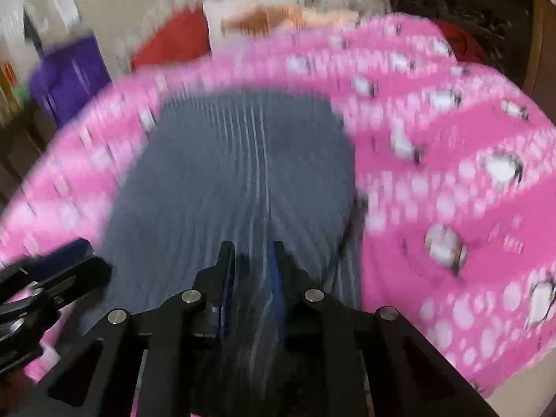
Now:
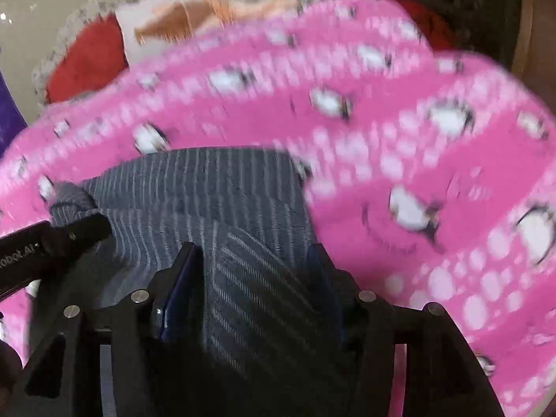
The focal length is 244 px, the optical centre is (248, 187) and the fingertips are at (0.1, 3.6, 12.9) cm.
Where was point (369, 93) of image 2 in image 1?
[392, 84]
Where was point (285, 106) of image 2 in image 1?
[333, 85]
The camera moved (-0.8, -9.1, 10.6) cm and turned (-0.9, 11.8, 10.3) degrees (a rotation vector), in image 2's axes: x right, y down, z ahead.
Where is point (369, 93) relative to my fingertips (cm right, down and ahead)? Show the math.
In image 1: (392, 84)
Lens distortion: too large to triangulate
Depth by eye ~ 21.9 cm
Right of the camera ~ 12.7 cm
Down from the camera ~ -9.8 cm
Offset = (right, down, depth) - fingertips = (12.7, -9.8, 21.9) - (0.1, 3.6, 12.9) = (12.6, -13.4, 9.0) cm
If I closed now, would that point be between the fingertips? no
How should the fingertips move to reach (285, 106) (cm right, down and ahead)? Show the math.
In image 1: (333, 85)
Lens distortion: too large to triangulate
Depth by eye ~ 22.8 cm
Right of the camera ~ 3.6 cm
Down from the camera ~ -7.9 cm
Offset = (right, down, depth) - fingertips = (3.6, -7.9, 22.8) - (0.1, 3.6, 12.9) = (3.5, -11.5, 9.9) cm
If I closed now, would that point be between the fingertips? no
